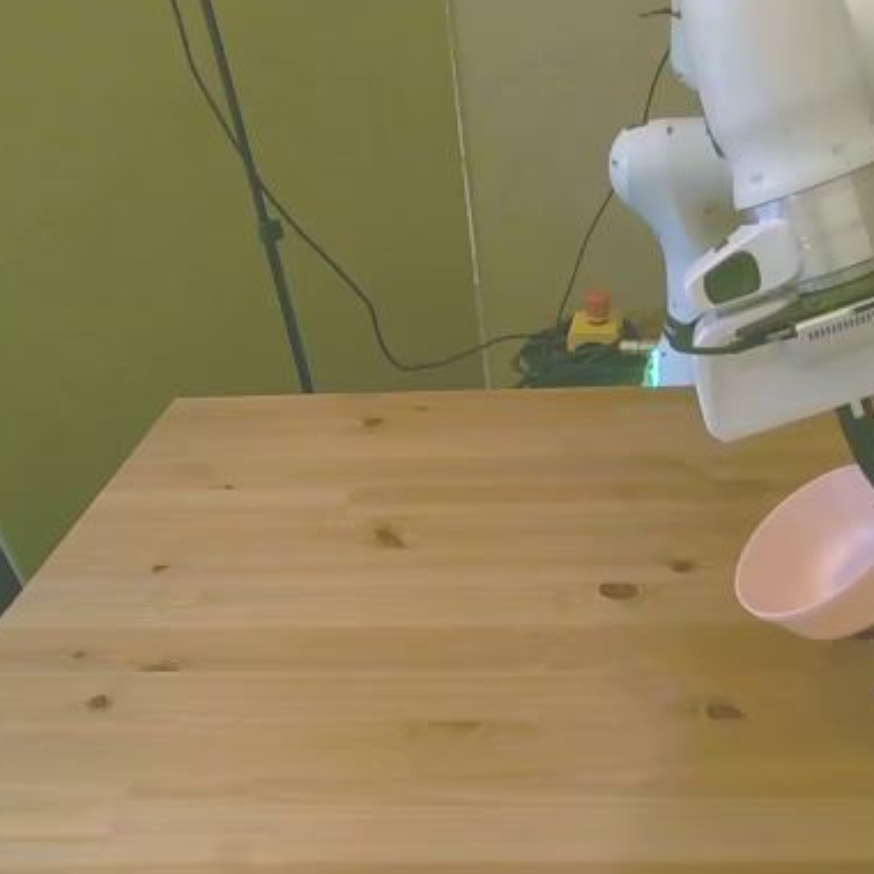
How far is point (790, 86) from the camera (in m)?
0.451
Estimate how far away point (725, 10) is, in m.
0.450
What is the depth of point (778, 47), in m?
0.447
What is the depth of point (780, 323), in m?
0.512
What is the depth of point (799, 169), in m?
0.466
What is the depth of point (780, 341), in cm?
51.9
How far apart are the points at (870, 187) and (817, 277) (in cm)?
5.1
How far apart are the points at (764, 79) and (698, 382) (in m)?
0.164
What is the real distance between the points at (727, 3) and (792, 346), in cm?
18.2
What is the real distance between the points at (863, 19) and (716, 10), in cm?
10.6
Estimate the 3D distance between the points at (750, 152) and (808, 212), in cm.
4.4
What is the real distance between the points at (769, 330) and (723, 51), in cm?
14.8
